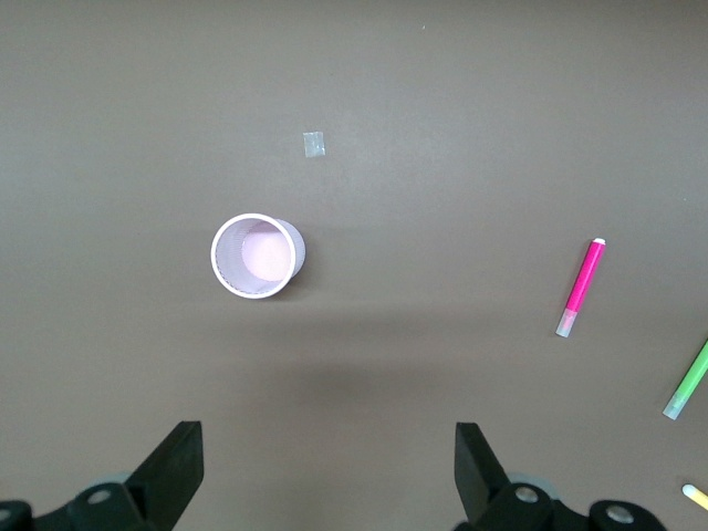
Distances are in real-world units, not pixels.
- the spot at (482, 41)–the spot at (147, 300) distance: 0.522m
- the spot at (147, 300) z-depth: 0.548m
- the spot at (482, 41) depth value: 0.505m
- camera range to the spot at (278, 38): 0.507m
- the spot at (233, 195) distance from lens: 0.530m
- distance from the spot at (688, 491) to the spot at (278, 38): 0.786m
